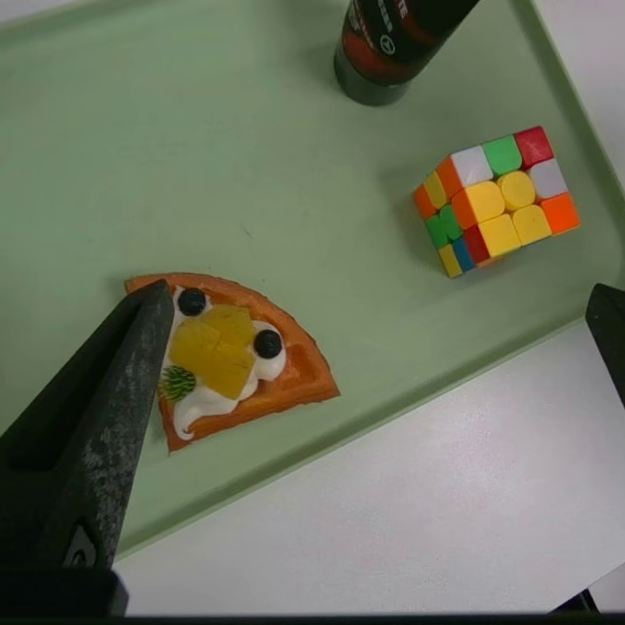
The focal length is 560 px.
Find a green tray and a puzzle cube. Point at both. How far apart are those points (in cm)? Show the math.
Green tray: at (104, 141), depth ≈ 29.4 cm
Puzzle cube: at (494, 202), depth ≈ 27.4 cm
Gap in the image plane ≈ 20.3 cm
Depth gap = 29.4 - 27.4 = 2.0 cm
Distance = √(gap in the image plane² + depth gap²) = √(20.3² + 2.0²) = 20.4 cm
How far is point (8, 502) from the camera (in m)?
0.070
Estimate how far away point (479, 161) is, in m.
0.275
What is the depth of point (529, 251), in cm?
33.7
